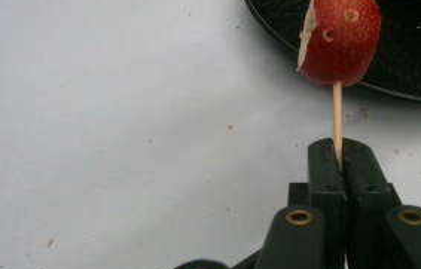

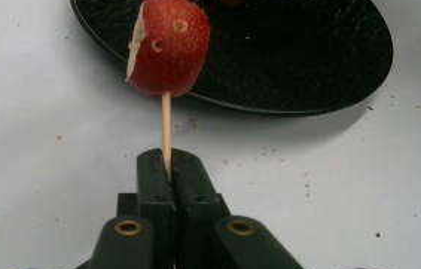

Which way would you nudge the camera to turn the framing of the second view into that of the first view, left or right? Left.
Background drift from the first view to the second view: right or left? Left.
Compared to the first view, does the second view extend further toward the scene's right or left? Right.
